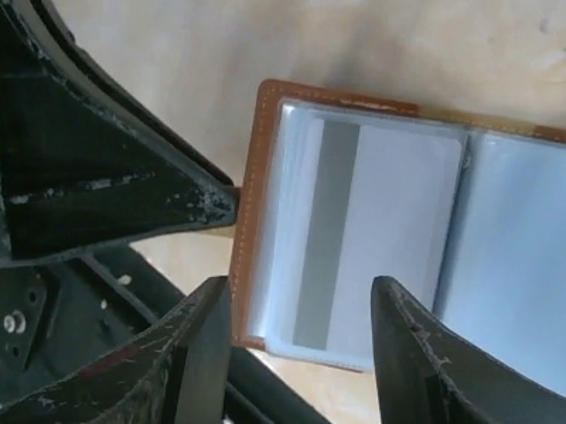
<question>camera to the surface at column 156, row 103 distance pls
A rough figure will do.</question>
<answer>Looks like 30 cm.</answer>
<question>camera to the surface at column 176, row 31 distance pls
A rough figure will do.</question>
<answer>Looks like 29 cm.</answer>
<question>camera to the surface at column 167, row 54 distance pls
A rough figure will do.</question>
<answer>Looks like 30 cm.</answer>
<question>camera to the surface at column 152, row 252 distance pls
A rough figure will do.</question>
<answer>Looks like 31 cm.</answer>
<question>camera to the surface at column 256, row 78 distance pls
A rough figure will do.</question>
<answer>Looks like 27 cm.</answer>
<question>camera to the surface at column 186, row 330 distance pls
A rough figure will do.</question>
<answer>Looks like 11 cm.</answer>
